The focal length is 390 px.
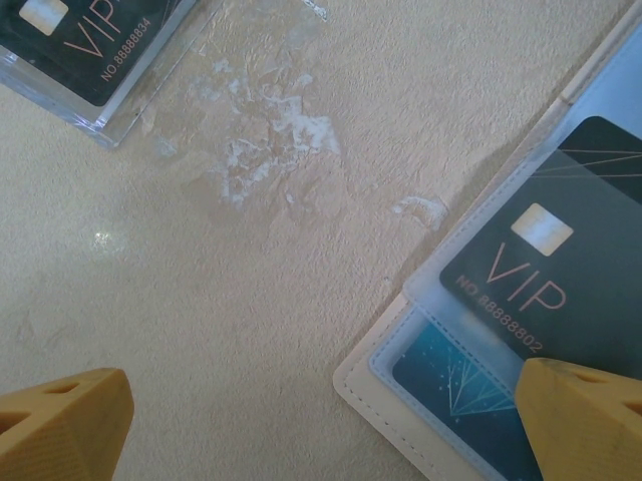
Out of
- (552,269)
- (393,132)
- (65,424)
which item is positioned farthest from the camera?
(393,132)

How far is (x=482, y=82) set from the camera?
4.52 inches

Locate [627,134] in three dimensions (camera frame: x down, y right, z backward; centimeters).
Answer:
(-2.5, 7.5, -9.3)

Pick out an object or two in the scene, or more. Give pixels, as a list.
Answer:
- clear tray (121, 114)

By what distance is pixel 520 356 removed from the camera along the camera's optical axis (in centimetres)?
9.5

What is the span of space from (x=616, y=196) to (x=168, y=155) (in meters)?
0.134

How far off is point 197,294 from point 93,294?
0.132 ft

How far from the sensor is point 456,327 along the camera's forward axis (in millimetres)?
101

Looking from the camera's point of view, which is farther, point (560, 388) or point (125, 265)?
point (125, 265)

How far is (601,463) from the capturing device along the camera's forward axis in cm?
6.8

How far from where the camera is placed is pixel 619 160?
0.307 ft

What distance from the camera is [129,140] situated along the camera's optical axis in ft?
0.463

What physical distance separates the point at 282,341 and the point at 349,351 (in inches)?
0.81

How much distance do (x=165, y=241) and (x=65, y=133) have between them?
63mm

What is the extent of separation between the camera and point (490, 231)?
0.336ft

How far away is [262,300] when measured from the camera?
0.121 m

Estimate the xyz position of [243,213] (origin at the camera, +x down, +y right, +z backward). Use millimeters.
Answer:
(-8, -24, -127)

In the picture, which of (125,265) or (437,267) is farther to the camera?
(125,265)
